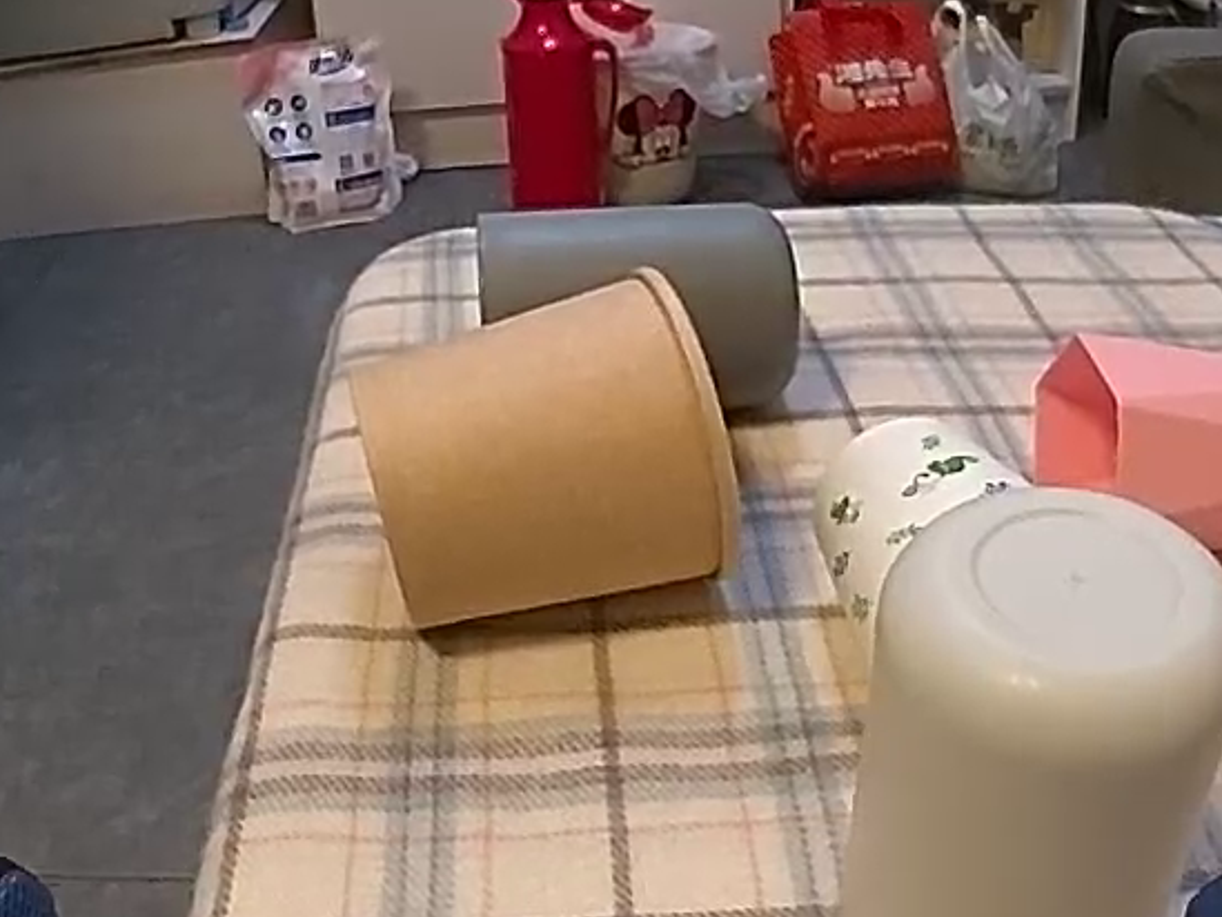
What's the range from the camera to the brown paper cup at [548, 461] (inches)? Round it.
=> Roughly 14 inches
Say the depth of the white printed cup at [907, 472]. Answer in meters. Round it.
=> Roughly 0.34 meters
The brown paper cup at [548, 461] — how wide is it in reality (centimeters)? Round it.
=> Roughly 9 centimeters
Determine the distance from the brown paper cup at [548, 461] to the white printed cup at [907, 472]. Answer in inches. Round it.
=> Roughly 4 inches
